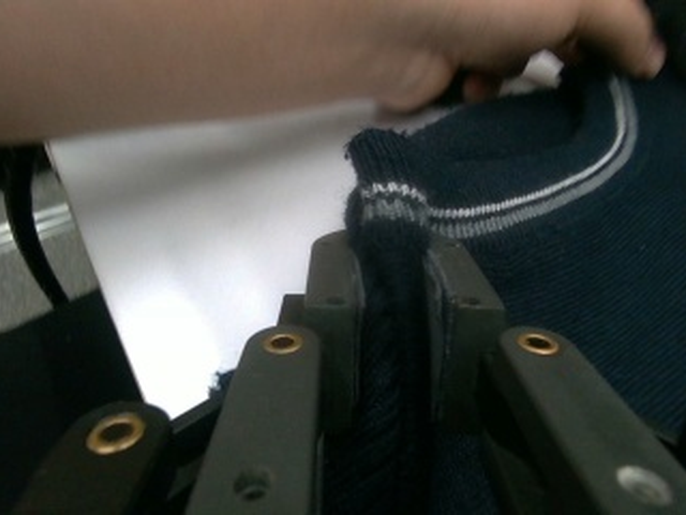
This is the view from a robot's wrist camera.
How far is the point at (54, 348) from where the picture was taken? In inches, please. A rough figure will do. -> 9 in
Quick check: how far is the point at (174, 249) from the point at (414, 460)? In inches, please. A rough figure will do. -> 4 in
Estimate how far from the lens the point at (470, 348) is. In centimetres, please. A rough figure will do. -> 8 cm
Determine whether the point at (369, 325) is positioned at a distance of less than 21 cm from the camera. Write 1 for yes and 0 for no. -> 1
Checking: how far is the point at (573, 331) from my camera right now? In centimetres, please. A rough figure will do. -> 14 cm
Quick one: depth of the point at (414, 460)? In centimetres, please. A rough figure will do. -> 9 cm
